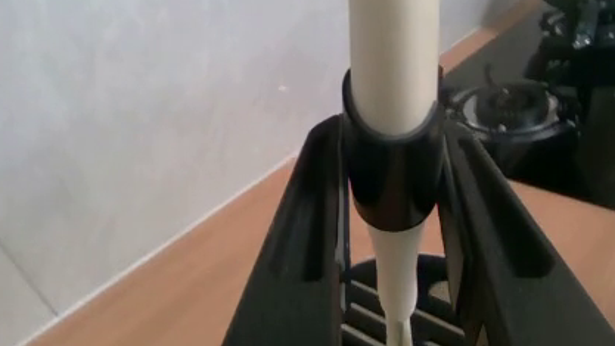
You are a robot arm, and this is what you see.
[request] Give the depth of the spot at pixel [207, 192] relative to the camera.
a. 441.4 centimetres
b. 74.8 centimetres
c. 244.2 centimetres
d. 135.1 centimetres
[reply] b
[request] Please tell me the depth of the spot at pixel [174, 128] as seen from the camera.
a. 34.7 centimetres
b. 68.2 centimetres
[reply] b
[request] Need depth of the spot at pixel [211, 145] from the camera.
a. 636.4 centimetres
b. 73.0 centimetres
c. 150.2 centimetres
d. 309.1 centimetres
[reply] b
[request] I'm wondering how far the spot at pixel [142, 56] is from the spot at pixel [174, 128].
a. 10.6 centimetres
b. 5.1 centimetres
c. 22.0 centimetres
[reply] a
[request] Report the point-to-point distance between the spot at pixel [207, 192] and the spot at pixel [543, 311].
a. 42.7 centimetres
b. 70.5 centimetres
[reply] b
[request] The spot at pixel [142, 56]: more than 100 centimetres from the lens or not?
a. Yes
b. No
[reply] b
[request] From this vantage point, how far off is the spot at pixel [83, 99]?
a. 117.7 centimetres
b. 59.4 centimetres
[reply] b
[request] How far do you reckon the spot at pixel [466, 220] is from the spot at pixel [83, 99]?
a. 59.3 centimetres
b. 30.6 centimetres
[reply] a
